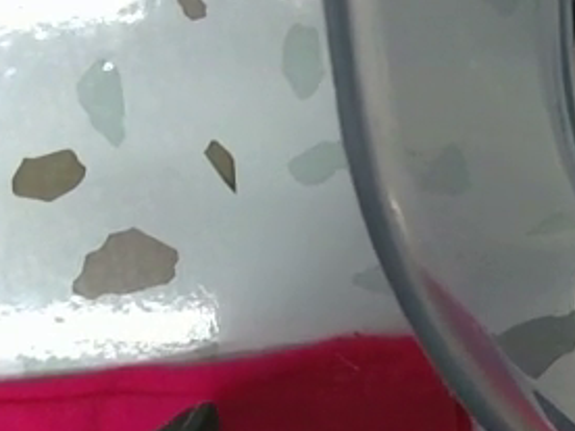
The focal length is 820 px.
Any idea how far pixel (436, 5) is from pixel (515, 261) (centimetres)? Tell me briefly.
That's roughly 5 centimeters.

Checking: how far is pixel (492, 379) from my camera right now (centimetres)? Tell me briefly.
About 15 centimeters from the camera.

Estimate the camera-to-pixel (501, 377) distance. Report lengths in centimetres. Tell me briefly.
15 centimeters from the camera.

